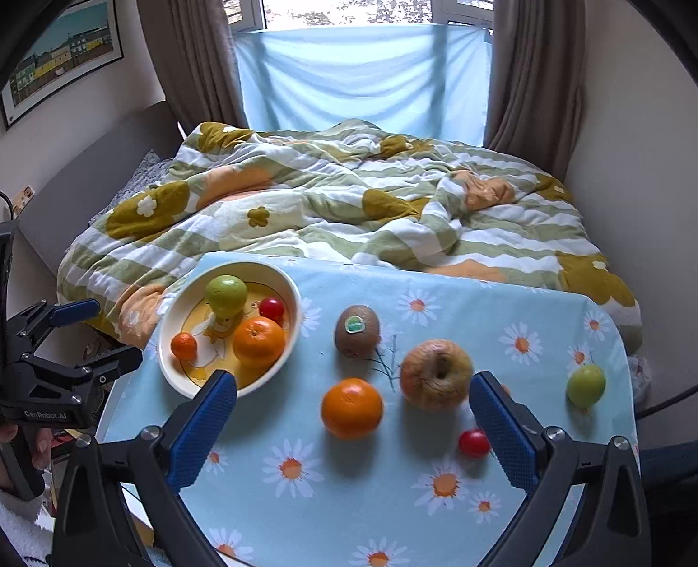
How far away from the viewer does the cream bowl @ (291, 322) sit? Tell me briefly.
Roughly 0.321 metres.
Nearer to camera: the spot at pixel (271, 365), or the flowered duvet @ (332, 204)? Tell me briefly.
The spot at pixel (271, 365), it seems.
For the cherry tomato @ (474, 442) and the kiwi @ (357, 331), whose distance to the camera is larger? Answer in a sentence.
I'd go with the kiwi.
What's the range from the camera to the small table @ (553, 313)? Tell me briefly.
Maybe 0.317 metres.
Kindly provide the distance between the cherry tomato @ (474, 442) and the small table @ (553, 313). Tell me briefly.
Estimated: 0.232 metres.
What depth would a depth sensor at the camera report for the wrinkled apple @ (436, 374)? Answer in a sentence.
Its depth is about 0.232 metres.
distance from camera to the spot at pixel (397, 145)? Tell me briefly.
1.020 metres, roughly.
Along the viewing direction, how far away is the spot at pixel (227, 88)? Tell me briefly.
1.072 metres from the camera.
